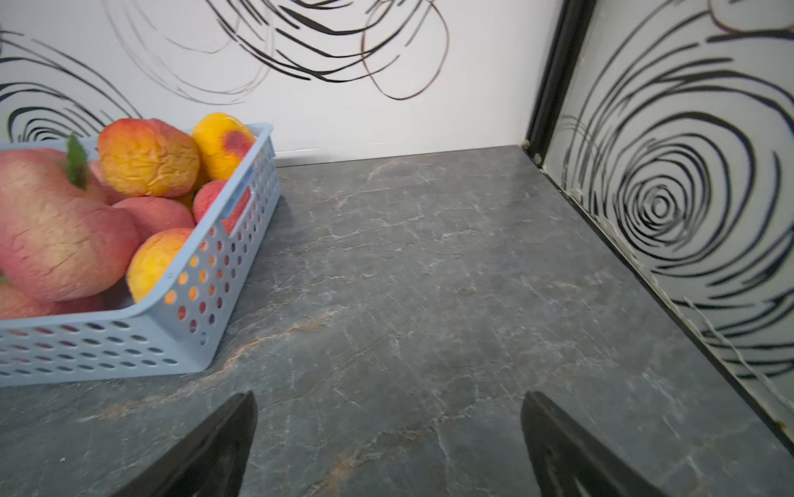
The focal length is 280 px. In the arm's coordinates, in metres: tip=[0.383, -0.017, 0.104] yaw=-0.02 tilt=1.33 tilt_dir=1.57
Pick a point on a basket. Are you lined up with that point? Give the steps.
Basket: at (161, 335)
Where the gripper would land if lowered straight down: (403, 480)
Error right in the image: about -0.141 m
Error up in the image: about 0.055 m
Image right, in the arm's axes = (cos(yaw), sin(yaw)) = (cos(-0.02), sin(-0.02)) = (1.000, -0.020)
Image up, in the arm's axes = (-sin(yaw), cos(yaw)) = (0.020, 1.000)
Move = error right * image right + error up * image up = -0.141 * (1.000, -0.020) + 0.055 * (0.020, 1.000) = (-0.140, 0.058) m
New position = tip + move = (0.383, -0.017) + (-0.140, 0.058) = (0.243, 0.041) m
Length of the move = sqrt((-0.140)^2 + 0.058^2) = 0.152 m
Lined up (within 0.02 m)? 0.152 >= 0.02, so no
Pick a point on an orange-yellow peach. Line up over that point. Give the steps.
Orange-yellow peach: at (150, 161)
Where the gripper would land if lowered straight down: (403, 480)
Error right in the image: about -0.202 m
Error up in the image: about 0.180 m
Image right, in the arm's axes = (cos(yaw), sin(yaw)) = (cos(-0.02), sin(-0.02)) = (1.000, -0.020)
Image up, in the arm's axes = (-sin(yaw), cos(yaw)) = (0.020, 1.000)
Move = error right * image right + error up * image up = -0.202 * (1.000, -0.020) + 0.180 * (0.020, 1.000) = (-0.198, 0.184) m
New position = tip + move = (0.383, -0.017) + (-0.198, 0.184) = (0.185, 0.167) m
Length of the move = sqrt((-0.198)^2 + 0.184^2) = 0.270 m
Lined up to begin with (within 0.02 m)? 0.270 >= 0.02, so no
